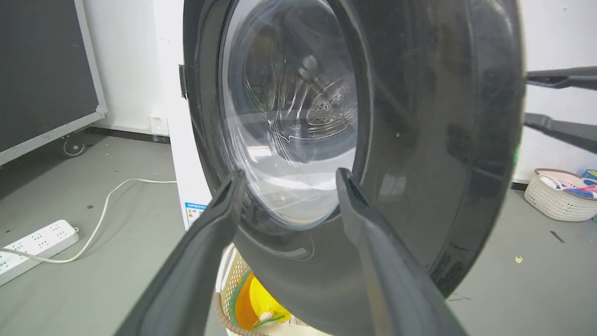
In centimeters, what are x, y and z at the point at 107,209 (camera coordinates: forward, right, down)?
(74.7, -62.8, 15.7)

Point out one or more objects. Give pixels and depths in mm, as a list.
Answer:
- black wheeled panel (42, 70): 748 mm

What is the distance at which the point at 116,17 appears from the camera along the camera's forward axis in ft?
2.865

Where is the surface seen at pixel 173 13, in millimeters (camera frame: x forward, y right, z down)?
(389, -214, -264)

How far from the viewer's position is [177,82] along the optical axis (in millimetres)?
442

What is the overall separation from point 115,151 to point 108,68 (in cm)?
37.7

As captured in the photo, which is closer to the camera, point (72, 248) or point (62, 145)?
point (72, 248)

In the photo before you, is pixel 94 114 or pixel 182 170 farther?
pixel 94 114

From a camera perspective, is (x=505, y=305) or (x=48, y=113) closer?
(x=505, y=305)

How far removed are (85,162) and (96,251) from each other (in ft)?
1.826

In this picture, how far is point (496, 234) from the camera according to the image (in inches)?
32.97

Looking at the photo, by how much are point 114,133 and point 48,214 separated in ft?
1.884

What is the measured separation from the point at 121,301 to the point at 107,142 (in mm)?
915

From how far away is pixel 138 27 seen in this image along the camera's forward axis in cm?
88.7

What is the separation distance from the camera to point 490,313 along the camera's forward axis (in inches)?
22.63

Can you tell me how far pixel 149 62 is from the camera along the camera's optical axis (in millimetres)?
956

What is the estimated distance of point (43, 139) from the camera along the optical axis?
0.800m

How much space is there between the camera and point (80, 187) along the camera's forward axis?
0.822 meters
